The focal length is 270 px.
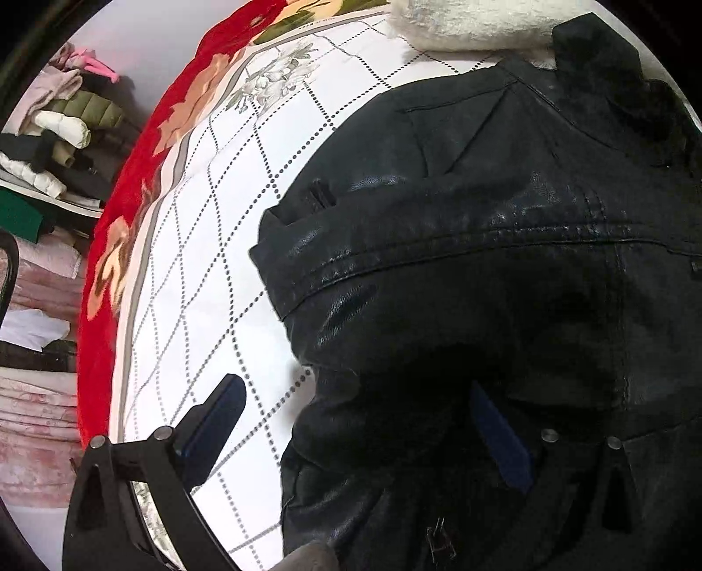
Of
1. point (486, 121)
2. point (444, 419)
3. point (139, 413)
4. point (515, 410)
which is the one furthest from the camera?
point (139, 413)

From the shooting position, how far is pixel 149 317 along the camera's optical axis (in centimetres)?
21.5

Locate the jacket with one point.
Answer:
(505,246)

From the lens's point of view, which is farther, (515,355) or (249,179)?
(249,179)

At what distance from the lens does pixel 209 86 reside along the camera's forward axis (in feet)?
0.98

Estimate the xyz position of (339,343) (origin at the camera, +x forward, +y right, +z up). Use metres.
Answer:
(0.094, -0.005, -0.016)

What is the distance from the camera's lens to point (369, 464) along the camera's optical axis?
9.3cm

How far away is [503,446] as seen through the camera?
66 millimetres

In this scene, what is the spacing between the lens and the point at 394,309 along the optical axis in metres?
0.09

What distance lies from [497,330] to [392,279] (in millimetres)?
43

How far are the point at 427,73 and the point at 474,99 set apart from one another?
6.9 cm

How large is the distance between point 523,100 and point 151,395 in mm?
387

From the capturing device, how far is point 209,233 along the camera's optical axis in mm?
203

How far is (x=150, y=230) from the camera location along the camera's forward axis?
244 millimetres

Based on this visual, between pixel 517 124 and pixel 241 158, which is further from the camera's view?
pixel 241 158

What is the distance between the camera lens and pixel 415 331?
89mm

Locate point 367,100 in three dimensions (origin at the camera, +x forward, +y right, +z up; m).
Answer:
(0.172, 0.011, 0.157)

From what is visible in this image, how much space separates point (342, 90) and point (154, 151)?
337mm
